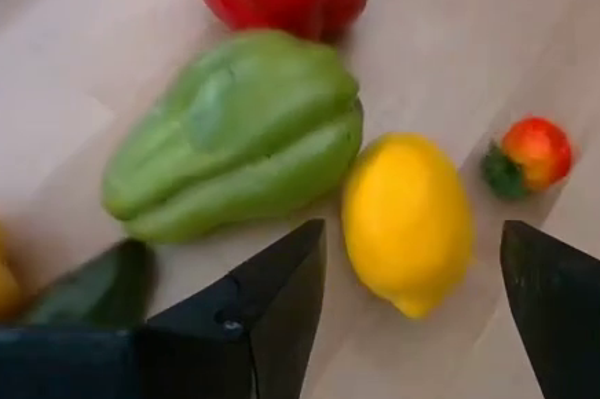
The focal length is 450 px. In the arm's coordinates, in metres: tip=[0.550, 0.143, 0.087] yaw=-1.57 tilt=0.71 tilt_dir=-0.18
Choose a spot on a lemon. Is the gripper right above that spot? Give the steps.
Lemon: at (406, 215)
Where the gripper would land: (367, 267)
Gap right in the picture ≈ 0.012 m
Gap up in the picture ≈ 0.017 m
Picture right, in the arm's axes = (cos(yaw), sin(yaw)) = (cos(-1.57), sin(-1.57)) = (0.001, -1.000)
Picture up, in the arm's axes = (-sin(yaw), cos(yaw)) = (1.000, 0.001)
Move = gap right × picture right + gap up × picture up = 0.012 × (0.001, -1.000) + 0.017 × (1.000, 0.001) = (0.017, -0.012) m
Target = tip + move = (0.550, 0.143) + (0.017, -0.012) = (0.567, 0.131) m
Distance to move = √(0.017² + (-0.012)²) = 0.021 m
Lined up (within 0.02 m)? 0.021 ≥ 0.02, so no
